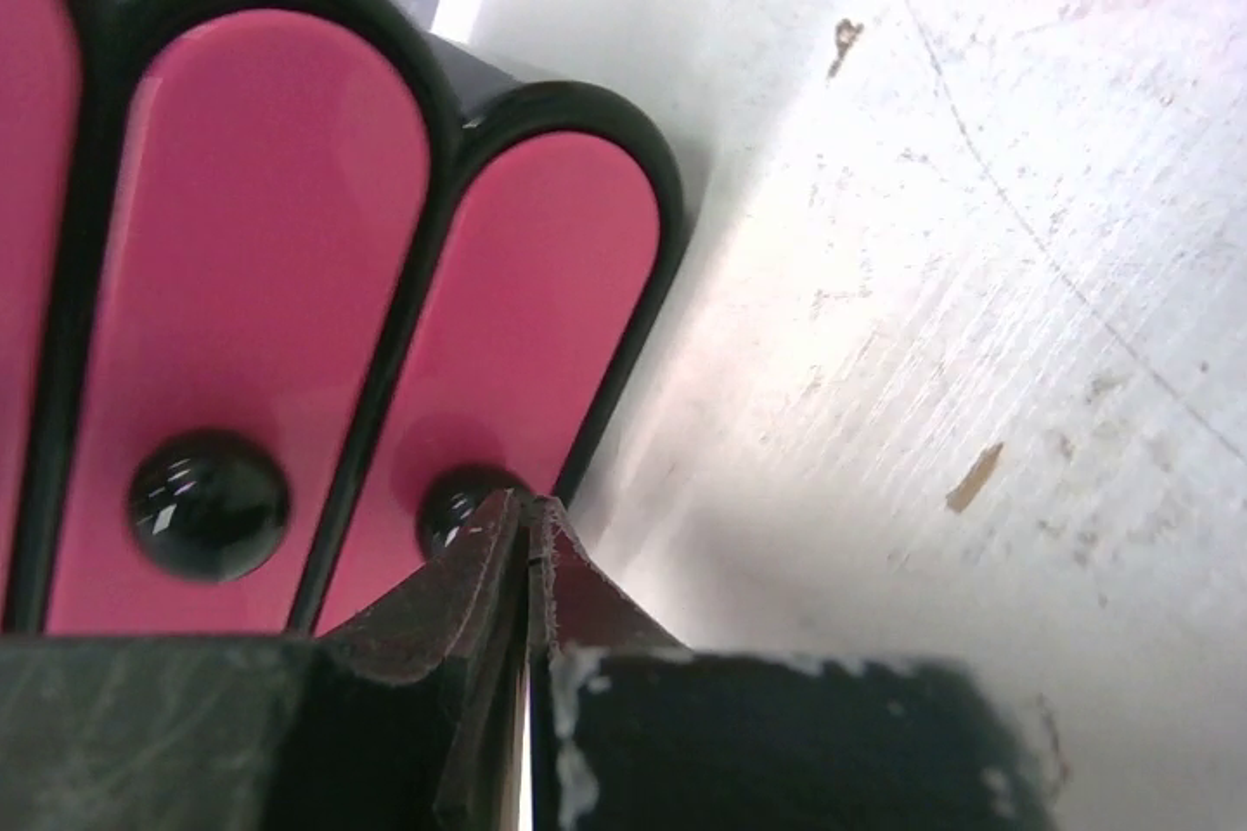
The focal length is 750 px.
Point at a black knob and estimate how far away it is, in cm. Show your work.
Location: (208, 492)
Edge pixels: (129, 506), (288, 506)
Apparent size = 288 − 129 = 159 px
Real size ≈ 2.9 cm
Distance from the camera = focal length × real size ÷ apparent size = 750 × 2.9 ÷ 159 = 13.7 cm
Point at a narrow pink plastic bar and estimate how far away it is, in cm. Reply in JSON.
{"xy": [544, 267], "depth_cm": 16.5}
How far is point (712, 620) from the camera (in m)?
0.158
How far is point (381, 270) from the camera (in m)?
0.148
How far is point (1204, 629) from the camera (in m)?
0.090
